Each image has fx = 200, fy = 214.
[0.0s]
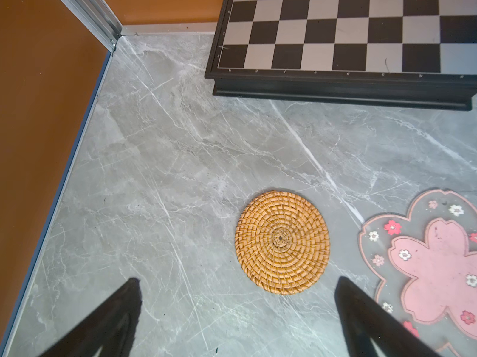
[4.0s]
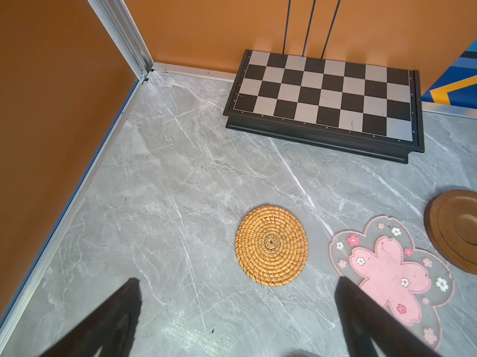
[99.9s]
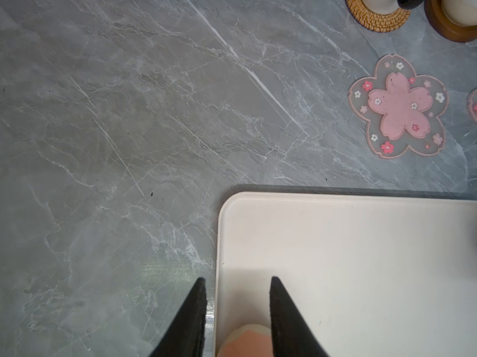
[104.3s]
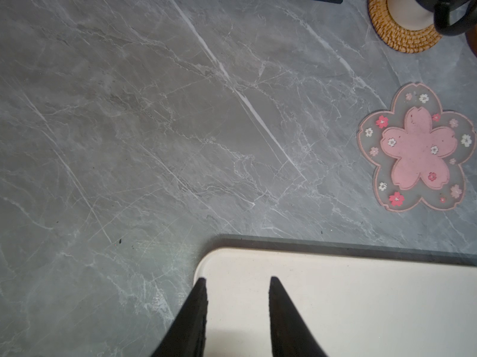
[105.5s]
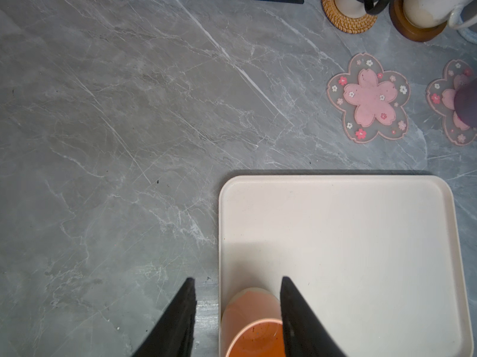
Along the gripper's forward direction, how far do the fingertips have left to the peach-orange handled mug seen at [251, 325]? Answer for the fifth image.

51 mm or so.

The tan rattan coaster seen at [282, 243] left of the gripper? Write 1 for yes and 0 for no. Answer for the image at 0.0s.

0

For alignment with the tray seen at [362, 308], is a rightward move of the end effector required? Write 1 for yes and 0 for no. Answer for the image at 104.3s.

1

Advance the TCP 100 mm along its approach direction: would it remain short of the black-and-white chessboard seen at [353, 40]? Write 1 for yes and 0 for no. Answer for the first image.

1

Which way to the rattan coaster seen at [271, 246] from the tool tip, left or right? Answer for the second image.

From what I can see, right.

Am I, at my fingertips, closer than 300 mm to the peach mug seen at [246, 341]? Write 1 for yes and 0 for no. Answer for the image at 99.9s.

1

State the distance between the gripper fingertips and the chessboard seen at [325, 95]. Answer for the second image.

That's about 350 mm.

